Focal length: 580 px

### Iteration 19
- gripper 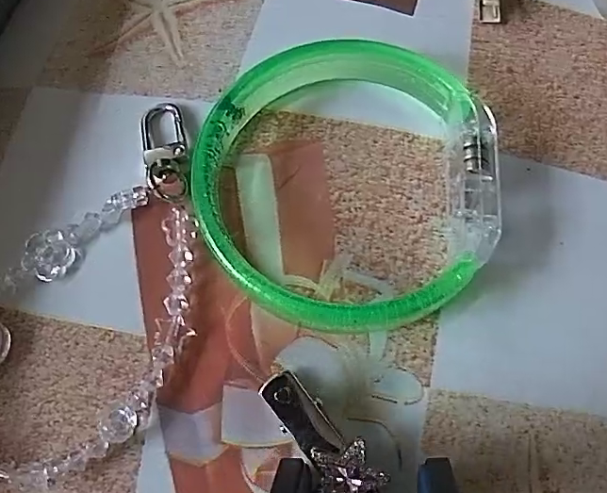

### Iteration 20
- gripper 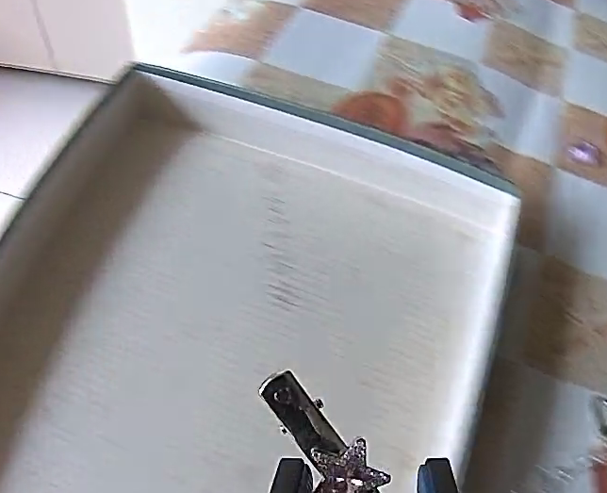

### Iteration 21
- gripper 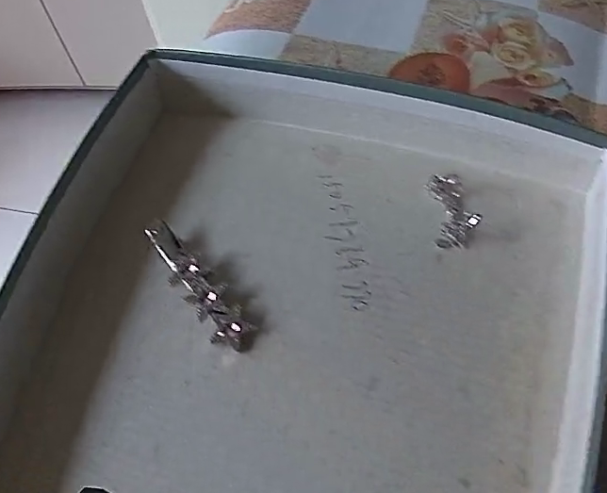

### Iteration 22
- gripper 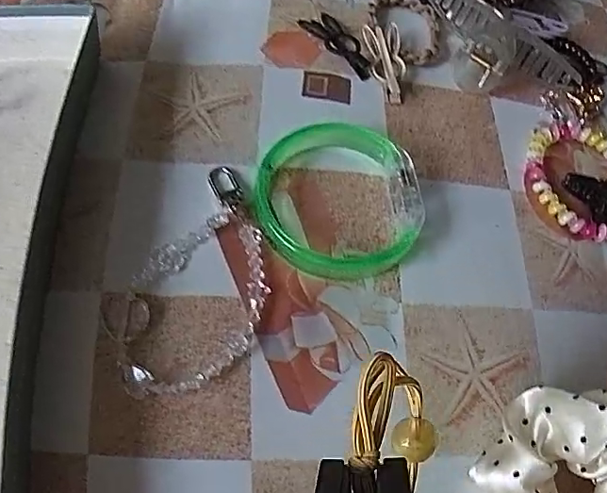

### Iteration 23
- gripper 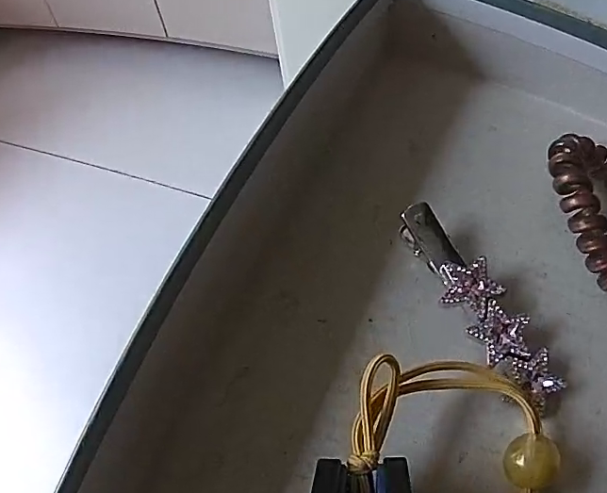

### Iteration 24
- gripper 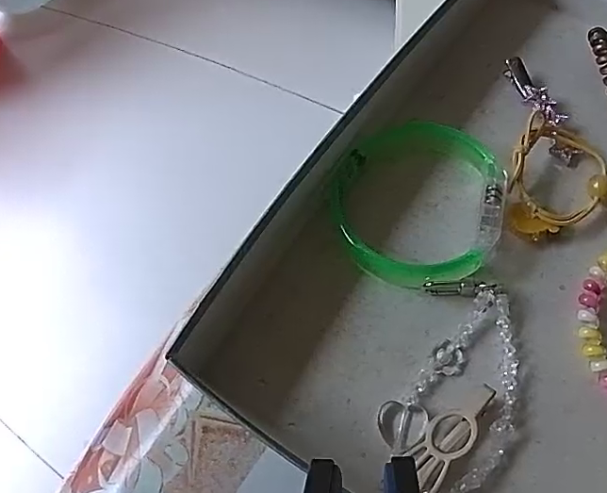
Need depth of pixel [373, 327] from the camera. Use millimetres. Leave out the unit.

232

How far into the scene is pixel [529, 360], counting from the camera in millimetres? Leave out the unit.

218

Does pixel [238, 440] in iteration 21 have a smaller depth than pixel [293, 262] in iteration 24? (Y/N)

Y

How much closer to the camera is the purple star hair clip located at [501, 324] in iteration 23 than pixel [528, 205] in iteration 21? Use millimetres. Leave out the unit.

96

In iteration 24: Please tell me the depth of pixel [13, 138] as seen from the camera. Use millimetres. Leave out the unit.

1113

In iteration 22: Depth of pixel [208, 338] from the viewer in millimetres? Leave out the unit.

230

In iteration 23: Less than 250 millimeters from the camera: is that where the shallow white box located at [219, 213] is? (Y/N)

Y

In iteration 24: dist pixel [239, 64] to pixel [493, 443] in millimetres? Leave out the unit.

989

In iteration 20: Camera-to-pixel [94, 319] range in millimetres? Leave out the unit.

249

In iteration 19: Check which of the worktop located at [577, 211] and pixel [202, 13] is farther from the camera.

pixel [202, 13]

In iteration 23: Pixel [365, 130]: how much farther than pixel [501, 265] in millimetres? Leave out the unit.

29

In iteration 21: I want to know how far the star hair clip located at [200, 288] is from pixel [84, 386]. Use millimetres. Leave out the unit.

60

